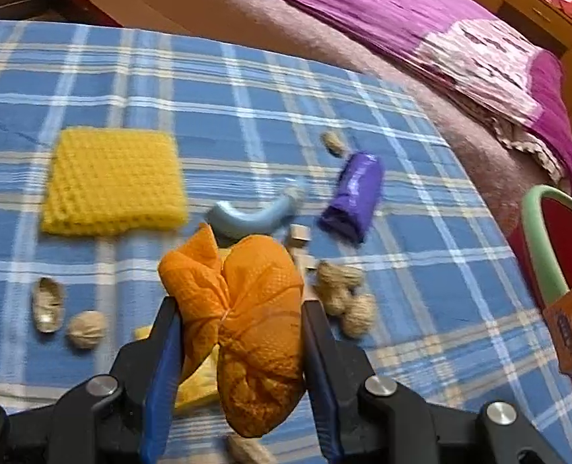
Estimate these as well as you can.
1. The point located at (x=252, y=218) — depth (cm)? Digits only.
23.5
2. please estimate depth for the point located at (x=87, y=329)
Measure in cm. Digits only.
16.5
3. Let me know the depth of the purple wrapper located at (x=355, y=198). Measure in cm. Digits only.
27.4
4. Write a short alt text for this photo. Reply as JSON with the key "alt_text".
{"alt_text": "Black gripper fingers around a shiny orange item over a blue plaid cloth with small objects scattered on it"}
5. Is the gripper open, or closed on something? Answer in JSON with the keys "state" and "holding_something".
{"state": "closed on an object", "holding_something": true}
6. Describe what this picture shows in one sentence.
A black gripper holds a crinkled orange item above a blue checked cloth scattered with a yellow cloth-like piece, a purple wrapped item, a curved blue object and some nut-like pieces.
